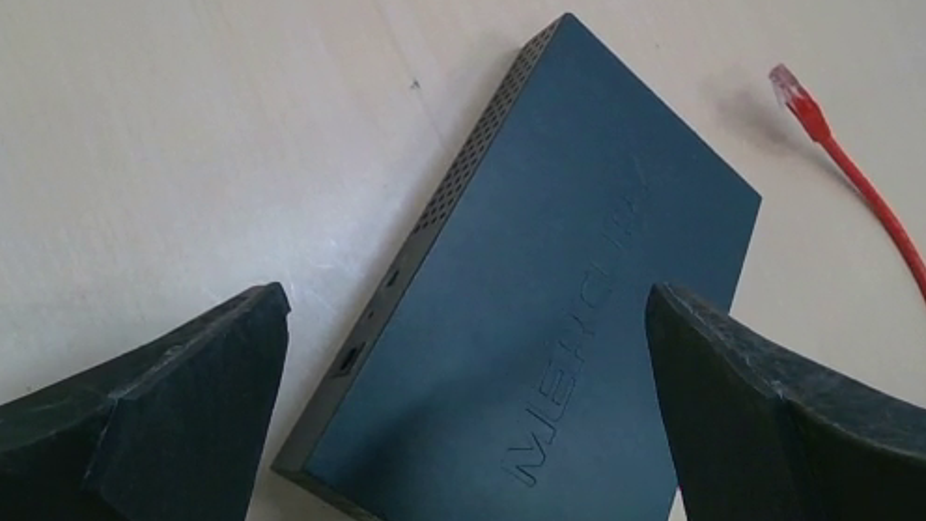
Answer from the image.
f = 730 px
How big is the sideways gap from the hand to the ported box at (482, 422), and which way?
right 0.3 cm

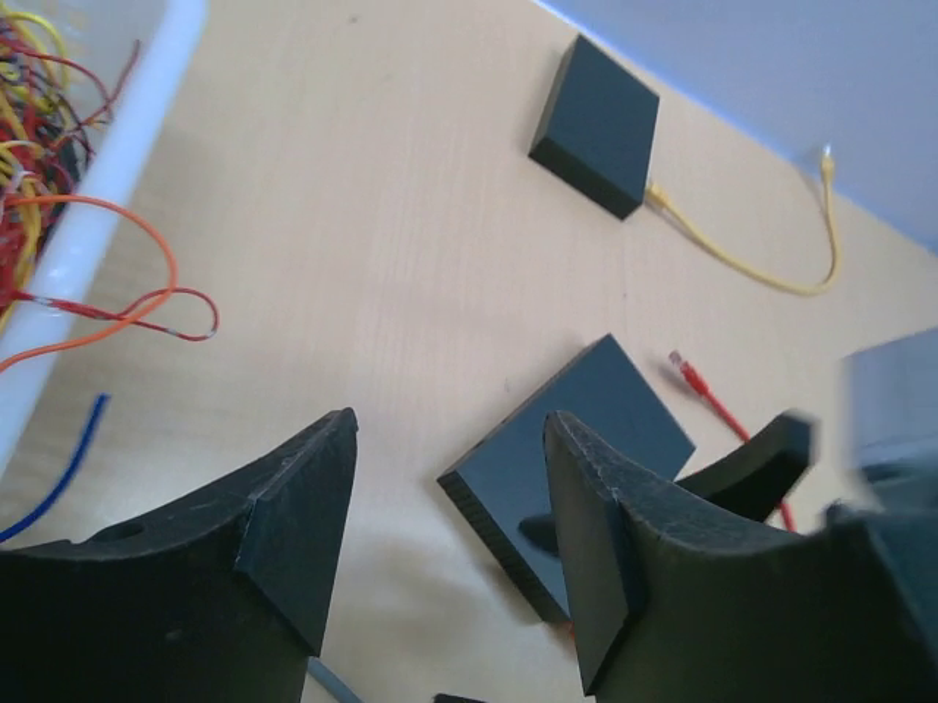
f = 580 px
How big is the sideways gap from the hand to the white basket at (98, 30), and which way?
left 15.1 cm

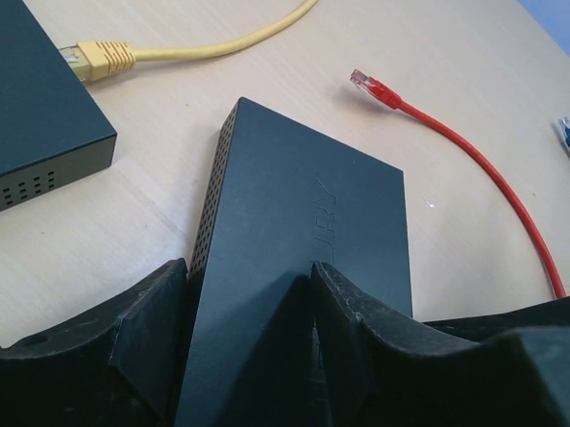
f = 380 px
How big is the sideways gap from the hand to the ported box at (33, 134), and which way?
left 7.2 cm

